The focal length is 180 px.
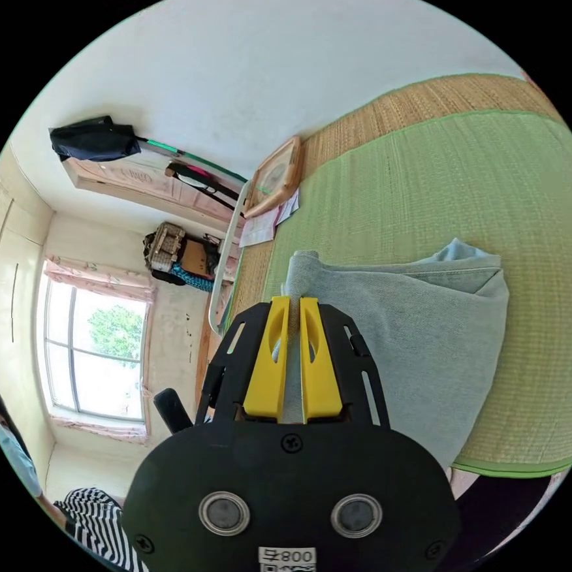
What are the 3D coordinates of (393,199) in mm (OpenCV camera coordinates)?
(280, -234, 407)

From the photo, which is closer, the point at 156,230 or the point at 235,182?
the point at 235,182

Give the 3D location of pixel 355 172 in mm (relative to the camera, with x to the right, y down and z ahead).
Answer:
(229, -388, 528)

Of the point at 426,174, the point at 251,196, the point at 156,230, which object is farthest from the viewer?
the point at 156,230

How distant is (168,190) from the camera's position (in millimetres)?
1574

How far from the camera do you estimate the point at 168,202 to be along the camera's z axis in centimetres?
186.5

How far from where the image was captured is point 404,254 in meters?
0.363

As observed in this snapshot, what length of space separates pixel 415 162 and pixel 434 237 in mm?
239

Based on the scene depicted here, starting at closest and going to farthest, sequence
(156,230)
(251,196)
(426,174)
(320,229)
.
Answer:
(426,174), (320,229), (251,196), (156,230)

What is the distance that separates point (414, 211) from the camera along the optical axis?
0.357 metres

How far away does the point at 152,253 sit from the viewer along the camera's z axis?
204.3cm

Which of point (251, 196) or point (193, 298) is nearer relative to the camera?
point (251, 196)

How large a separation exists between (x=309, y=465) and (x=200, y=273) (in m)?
2.819

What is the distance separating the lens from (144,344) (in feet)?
8.533

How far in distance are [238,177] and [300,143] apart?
678mm

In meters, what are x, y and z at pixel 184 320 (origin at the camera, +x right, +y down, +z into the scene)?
(-1.878, 0.609, 3.038)

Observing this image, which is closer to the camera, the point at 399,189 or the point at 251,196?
the point at 399,189

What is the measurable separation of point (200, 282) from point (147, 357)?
5.918 ft

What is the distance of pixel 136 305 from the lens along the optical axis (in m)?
2.550

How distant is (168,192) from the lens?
160.5cm

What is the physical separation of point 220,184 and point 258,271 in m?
0.898

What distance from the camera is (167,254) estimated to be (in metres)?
2.131

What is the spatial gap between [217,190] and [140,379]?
3.534m
